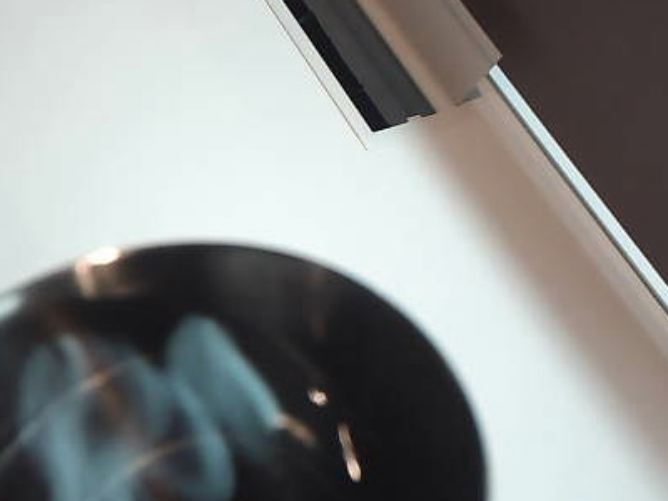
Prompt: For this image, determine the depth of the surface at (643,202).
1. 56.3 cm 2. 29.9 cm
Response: 1.

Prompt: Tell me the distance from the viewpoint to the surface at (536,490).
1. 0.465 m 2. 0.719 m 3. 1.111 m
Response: 1.

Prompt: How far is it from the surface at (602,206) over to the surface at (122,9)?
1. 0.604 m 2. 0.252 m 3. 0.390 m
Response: 3.

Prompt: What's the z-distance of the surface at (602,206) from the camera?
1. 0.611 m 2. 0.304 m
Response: 1.

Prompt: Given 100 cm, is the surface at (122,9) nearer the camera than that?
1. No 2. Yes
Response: 2.

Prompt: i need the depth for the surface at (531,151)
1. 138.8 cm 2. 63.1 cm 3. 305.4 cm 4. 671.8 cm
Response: 2.

